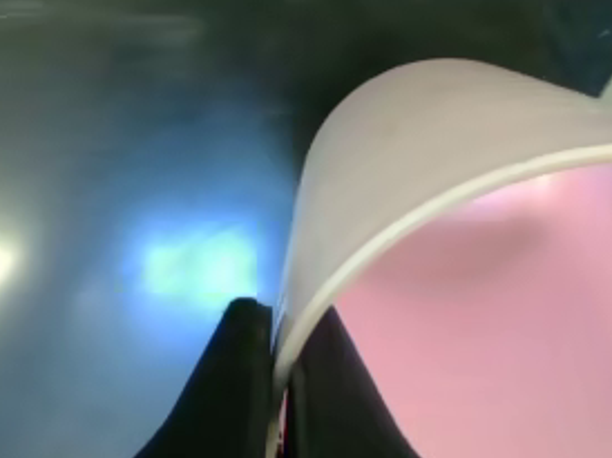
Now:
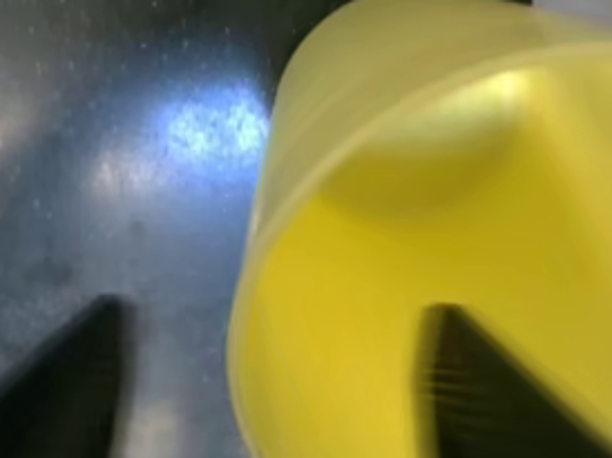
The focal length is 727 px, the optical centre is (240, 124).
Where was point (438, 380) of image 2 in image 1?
on the gripper
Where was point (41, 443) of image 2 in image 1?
on the gripper
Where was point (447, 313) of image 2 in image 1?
on the gripper
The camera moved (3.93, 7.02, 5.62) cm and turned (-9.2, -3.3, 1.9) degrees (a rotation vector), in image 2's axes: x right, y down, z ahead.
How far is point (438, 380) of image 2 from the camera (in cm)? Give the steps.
In image 1: it moves with the camera, so can't triangulate
Depth: about 8.5 cm
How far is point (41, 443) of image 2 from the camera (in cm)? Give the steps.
In image 1: it moves with the camera, so can't triangulate
Depth: about 6.4 cm
